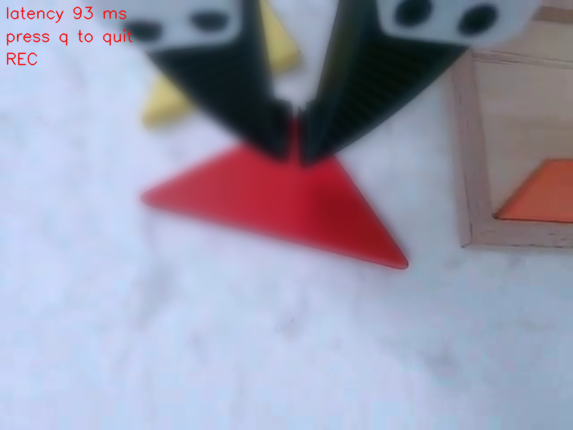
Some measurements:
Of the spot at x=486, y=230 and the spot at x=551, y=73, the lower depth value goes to the spot at x=486, y=230.
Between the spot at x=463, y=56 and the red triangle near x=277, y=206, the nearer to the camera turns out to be the red triangle near x=277, y=206.
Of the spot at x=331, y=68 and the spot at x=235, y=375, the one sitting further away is the spot at x=235, y=375.
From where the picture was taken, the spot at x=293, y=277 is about 14.0 centimeters away.
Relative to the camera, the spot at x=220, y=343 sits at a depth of 13.1 centimeters.
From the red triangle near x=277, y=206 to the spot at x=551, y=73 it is 13.9 centimeters.
